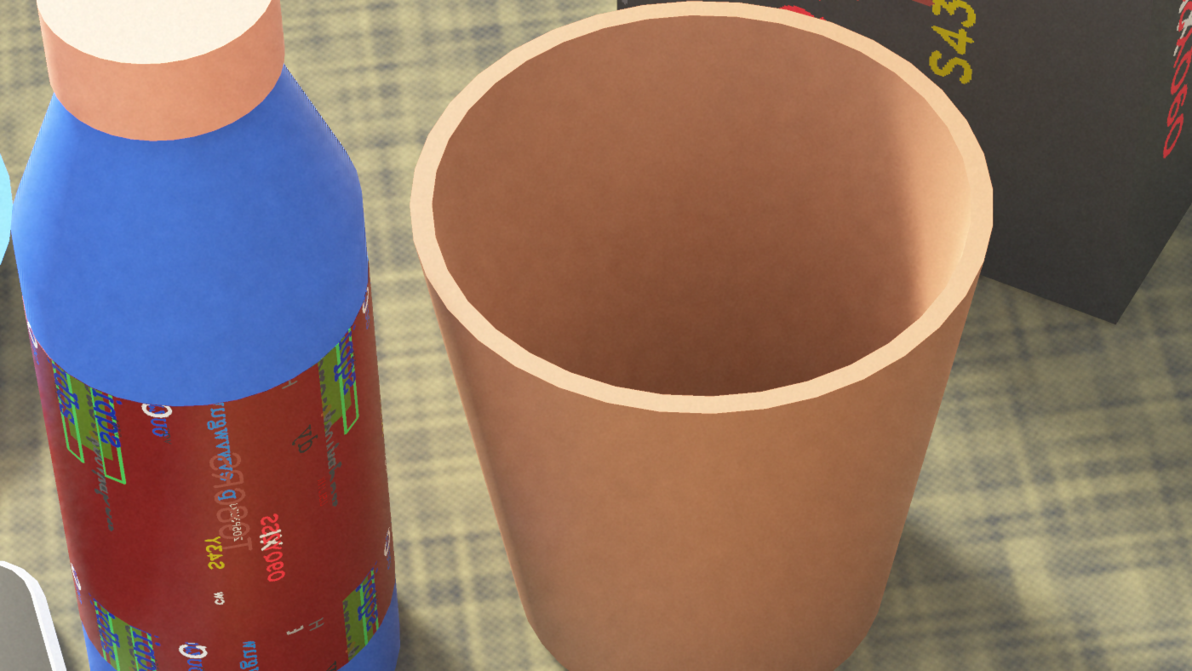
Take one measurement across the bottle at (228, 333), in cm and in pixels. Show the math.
Physical span ≈ 4.6 cm
Opposite edges: (31, 351), (373, 321)
Span in pixels = √((373 - 31)² + (351 - 321)²) = 343 px
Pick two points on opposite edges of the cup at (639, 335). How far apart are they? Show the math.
Physical span ≈ 7.0 cm
Opposite edges: (442, 335), (960, 335)
Span in pixels = 960 - 442 = 518 px
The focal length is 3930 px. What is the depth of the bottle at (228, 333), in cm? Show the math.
Depth = focal length × physical span / span in pixels = 3930 × 4.6 / 343 = 52.7 cm
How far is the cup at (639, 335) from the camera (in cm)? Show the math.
Depth = focal length × physical span / span in pixels = 3930 × 7.0 / 518 = 53.1 cm
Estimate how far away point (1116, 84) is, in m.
0.589
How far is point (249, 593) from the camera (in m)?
0.540
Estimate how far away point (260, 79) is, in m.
0.489
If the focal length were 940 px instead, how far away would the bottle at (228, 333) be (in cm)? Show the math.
Depth = focal length × physical span / span in pixels = 940 × 4.6 / 343 = 12.6 cm
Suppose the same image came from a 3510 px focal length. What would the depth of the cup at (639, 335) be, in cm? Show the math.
Depth = focal length × physical span / span in pixels = 3510 × 7.0 / 518 = 47.4 cm
